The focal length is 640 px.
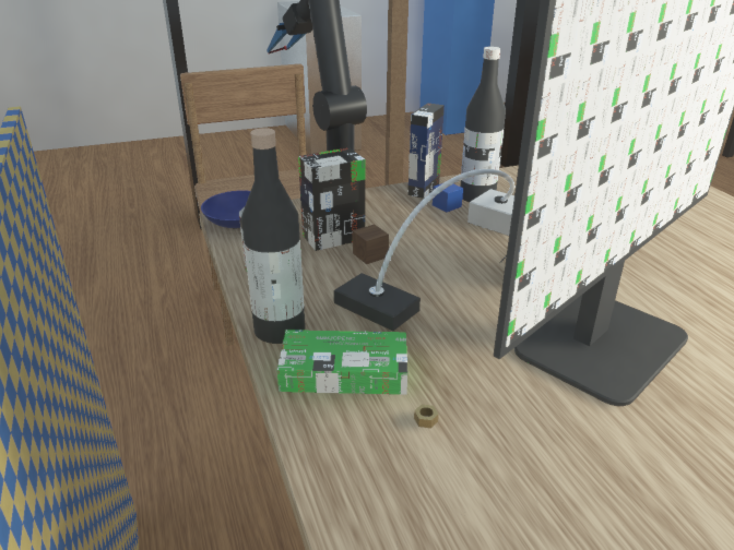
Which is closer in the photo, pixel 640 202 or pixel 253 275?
pixel 640 202

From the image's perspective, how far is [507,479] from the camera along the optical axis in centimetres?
70.5

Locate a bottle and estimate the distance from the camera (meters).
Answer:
(484, 130), 1.238 meters

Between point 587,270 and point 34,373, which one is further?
point 34,373

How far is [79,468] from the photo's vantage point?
3.246 feet

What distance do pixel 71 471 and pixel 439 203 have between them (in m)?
0.810

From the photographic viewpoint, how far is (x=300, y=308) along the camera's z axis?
90.9 centimetres

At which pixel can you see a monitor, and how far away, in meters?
(613, 176), 0.700 meters

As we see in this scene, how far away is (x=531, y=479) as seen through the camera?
0.705m

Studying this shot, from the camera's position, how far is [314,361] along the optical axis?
0.819 m

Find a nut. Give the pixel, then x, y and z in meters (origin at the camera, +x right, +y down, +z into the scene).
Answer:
(426, 411), at (0.073, 0.169, 0.787)

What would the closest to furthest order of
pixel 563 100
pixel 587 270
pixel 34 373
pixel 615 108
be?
pixel 563 100, pixel 615 108, pixel 587 270, pixel 34 373

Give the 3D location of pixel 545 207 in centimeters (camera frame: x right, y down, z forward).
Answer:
(16.9, -6.4, 60.7)

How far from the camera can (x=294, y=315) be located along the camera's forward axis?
2.956 feet

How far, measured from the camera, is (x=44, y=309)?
37.54 inches

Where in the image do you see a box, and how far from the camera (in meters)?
(425,150), 1.284 meters

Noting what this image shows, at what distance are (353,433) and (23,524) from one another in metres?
0.360

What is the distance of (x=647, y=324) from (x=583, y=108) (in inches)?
18.39

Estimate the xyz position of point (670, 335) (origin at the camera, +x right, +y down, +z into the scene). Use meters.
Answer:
(0.433, 0.087, 0.916)

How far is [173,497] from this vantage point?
66.08 inches

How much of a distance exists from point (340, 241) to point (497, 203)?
31.0 cm
